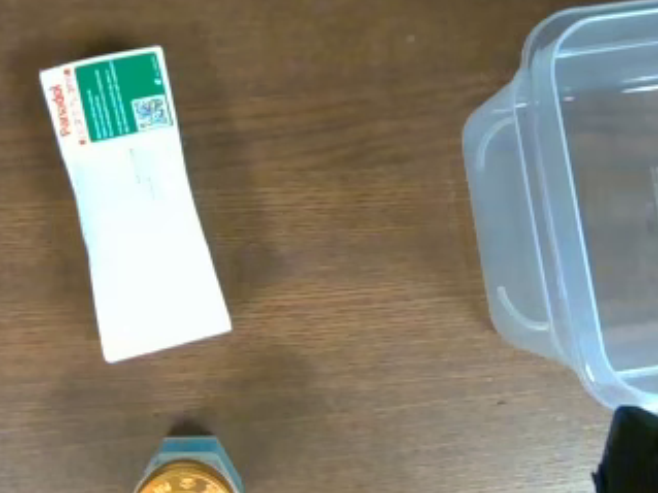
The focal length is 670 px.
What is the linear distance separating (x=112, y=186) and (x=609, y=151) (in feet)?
0.757

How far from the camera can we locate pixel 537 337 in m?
0.315

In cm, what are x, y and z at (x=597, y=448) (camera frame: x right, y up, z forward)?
(12.2, -9.2, 31.9)

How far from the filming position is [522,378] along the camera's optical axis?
0.315m

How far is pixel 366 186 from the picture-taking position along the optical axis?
12.15 inches

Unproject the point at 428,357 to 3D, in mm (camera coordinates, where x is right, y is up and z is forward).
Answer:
(44, -50, 309)

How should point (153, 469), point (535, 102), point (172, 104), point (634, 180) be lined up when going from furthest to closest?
point (634, 180)
point (172, 104)
point (153, 469)
point (535, 102)

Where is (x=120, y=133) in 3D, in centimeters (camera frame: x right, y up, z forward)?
(-8.3, 4.5, 26.0)

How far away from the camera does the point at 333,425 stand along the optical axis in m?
0.300

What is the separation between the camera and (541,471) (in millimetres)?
314

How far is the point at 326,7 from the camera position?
0.311m

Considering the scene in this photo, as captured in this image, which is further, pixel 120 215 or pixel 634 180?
pixel 634 180

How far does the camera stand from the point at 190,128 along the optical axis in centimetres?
29.7

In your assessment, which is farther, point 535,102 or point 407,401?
point 407,401

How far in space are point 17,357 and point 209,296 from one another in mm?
92

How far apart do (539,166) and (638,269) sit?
0.138m

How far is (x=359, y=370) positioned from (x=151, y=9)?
18.9 centimetres

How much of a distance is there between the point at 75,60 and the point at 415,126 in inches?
6.24

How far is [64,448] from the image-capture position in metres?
0.281

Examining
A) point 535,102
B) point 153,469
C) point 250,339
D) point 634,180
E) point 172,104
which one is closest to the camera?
point 535,102

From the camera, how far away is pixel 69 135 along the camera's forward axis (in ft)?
0.846

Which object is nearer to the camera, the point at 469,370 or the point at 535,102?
the point at 535,102

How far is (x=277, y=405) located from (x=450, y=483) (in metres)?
0.085
